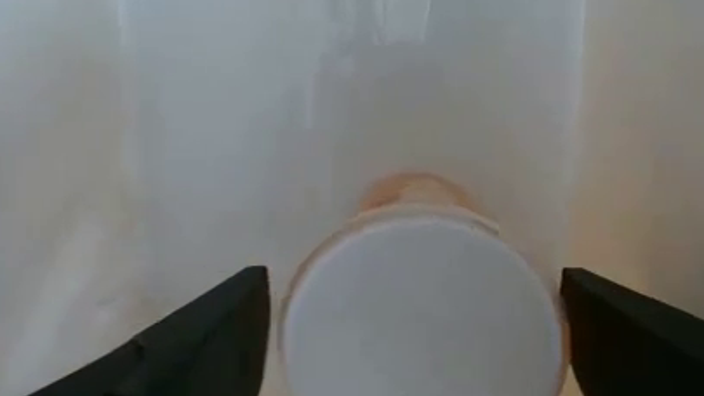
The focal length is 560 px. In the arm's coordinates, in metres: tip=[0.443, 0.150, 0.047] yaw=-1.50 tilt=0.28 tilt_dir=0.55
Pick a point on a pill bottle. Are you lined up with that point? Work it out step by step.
Pill bottle: pixel (425, 339)
Where the gripper would land: (423, 288)
Error right in the picture ≈ 0.001 m
Error up in the picture ≈ 0.000 m
Picture right, in the arm's axes = (cos(yaw), sin(yaw)) = (cos(-1.50), sin(-1.50)) = (0.071, -0.997)
Picture up, in the arm's axes = (-sin(yaw), cos(yaw)) = (0.997, 0.071)
Move = error right × picture right + error up × picture up = 0.001 × (0.071, -0.997) + 0.000 × (0.997, 0.071) = (0.000, -0.001) m
Goal = tip + move = (0.443, 0.150) + (0.000, -0.001) = (0.443, 0.149) m
Distance to move = √(0.000² + (-0.001)²) = 0.001 m
Lined up (within 0.02 m)? 0.001 < 0.02, so yes
